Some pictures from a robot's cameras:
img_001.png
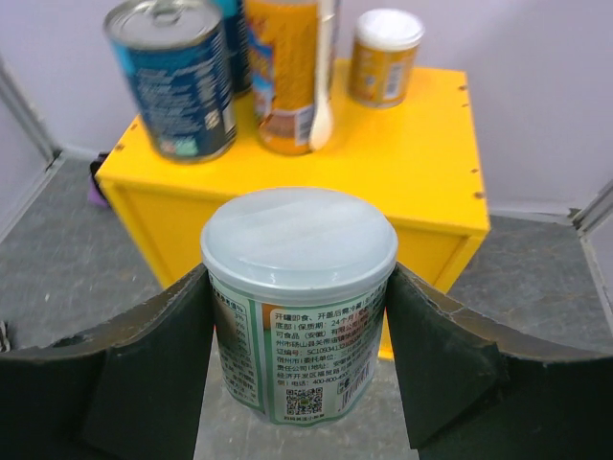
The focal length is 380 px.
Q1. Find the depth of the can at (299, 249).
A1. 11.5 centimetres

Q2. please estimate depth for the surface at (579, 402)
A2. 4.8 centimetres

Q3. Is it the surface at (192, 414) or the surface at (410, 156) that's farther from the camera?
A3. the surface at (410, 156)

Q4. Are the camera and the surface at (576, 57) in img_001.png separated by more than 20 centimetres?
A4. yes

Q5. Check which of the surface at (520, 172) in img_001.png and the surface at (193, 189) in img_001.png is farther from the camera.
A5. the surface at (520, 172) in img_001.png

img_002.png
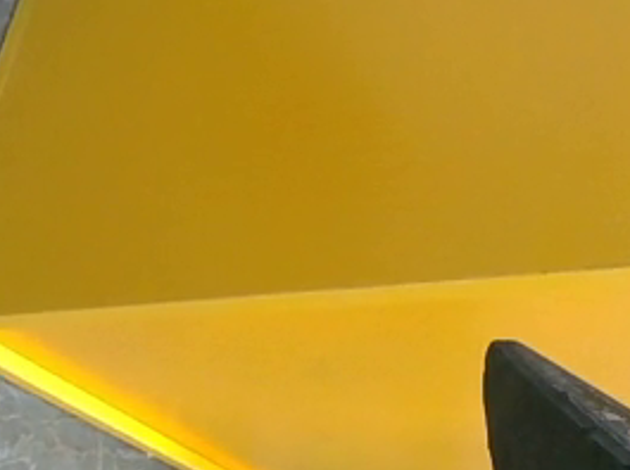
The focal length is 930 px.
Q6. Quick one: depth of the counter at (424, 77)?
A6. 31.0 centimetres

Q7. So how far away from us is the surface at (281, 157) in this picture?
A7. 32.3 centimetres

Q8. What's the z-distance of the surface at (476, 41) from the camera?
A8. 30.7 centimetres

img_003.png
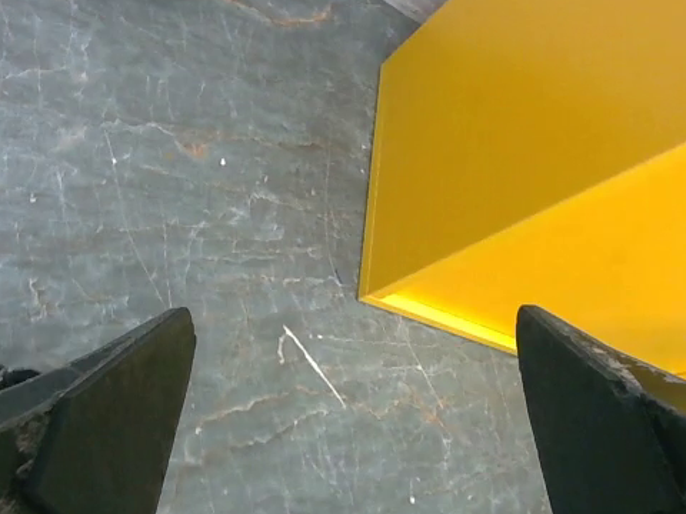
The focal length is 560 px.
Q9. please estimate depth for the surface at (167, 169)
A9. 36.6 centimetres

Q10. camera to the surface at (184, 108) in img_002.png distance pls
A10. 36.1 centimetres

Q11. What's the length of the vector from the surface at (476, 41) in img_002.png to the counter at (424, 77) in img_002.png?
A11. 2.0 centimetres

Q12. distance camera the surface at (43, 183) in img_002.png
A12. 38.1 centimetres

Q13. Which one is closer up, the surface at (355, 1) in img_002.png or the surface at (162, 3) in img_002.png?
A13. the surface at (355, 1) in img_002.png

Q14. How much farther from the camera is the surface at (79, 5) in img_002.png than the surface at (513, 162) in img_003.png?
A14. 11.7 centimetres

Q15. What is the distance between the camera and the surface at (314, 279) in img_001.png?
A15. 10.5 centimetres

